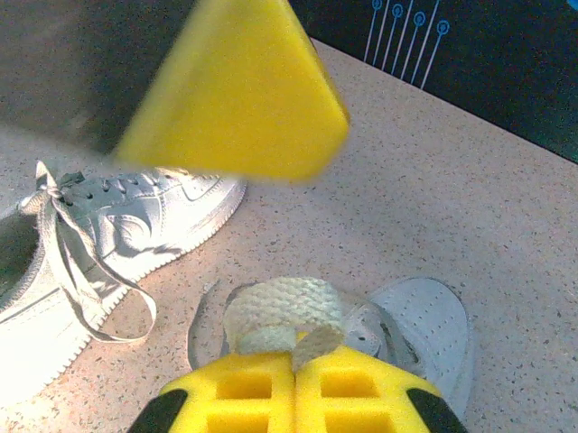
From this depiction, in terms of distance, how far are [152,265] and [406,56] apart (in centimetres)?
45.6

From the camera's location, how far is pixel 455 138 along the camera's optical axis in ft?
1.46

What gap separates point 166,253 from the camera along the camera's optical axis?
0.30m

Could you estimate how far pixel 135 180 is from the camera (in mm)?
266

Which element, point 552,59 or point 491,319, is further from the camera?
point 552,59

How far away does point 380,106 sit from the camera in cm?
48.6

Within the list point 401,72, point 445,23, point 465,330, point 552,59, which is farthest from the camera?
point 401,72

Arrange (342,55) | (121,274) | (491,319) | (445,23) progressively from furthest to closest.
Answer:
(342,55) → (445,23) → (491,319) → (121,274)

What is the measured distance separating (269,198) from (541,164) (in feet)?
1.07

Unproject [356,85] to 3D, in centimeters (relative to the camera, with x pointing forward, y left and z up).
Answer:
(52.3, -9.8, 20.0)

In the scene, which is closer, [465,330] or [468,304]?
[465,330]

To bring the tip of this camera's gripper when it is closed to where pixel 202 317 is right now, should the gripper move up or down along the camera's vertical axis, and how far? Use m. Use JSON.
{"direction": "down", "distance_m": 0.043}

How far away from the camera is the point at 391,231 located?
13.56 inches

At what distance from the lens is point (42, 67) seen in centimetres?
4.8

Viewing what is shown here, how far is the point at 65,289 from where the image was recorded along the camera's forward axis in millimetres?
217

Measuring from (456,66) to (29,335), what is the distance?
536 mm

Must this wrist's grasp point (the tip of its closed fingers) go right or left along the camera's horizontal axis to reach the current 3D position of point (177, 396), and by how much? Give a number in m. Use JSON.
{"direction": "left", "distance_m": 0.021}

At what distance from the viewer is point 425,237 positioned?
34.0 centimetres

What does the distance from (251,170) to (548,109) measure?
19.25 inches

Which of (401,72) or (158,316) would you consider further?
(401,72)

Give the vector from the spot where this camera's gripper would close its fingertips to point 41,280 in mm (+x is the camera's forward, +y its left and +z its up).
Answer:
(113, 147, -1)

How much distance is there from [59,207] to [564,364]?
1.214ft

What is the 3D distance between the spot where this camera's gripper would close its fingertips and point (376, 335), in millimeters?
119

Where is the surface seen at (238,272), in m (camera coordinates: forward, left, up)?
(0.309, 0.045, -0.046)

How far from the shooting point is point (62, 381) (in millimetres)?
247

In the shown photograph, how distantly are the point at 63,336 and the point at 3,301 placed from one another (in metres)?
0.06

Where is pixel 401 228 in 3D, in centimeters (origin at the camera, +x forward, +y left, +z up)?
(34.6, -10.9, -0.8)
